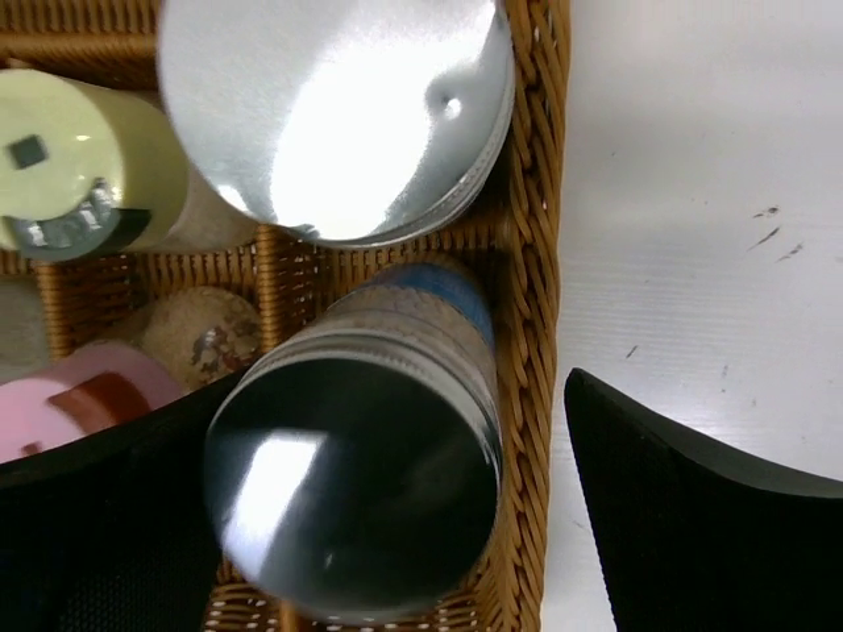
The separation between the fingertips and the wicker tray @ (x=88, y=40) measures 15.8 cm.
